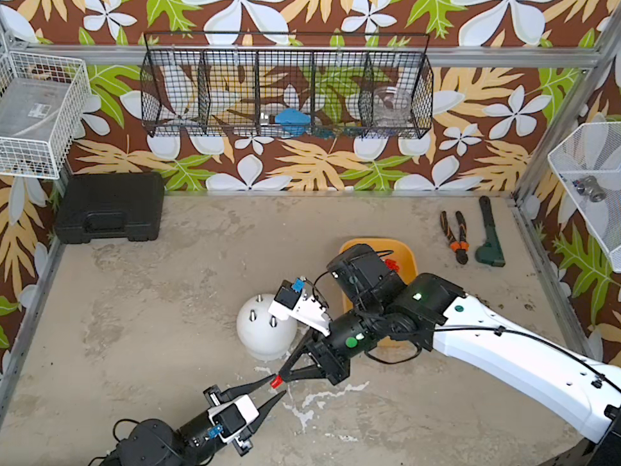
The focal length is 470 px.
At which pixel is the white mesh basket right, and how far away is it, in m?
(612, 171), 0.916 m
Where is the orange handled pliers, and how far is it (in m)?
(460, 247), 1.107 m
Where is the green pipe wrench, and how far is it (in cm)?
(491, 252), 110.2 cm
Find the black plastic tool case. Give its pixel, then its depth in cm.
(115, 206), 120.6 cm
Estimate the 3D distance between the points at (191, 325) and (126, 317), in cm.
14.3
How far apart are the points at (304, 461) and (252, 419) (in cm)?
29.7
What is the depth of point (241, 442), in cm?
64.0
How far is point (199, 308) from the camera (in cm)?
101.6
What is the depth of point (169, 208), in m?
1.205
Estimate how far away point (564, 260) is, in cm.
109.8
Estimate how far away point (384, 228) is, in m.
1.167
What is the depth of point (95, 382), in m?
0.916
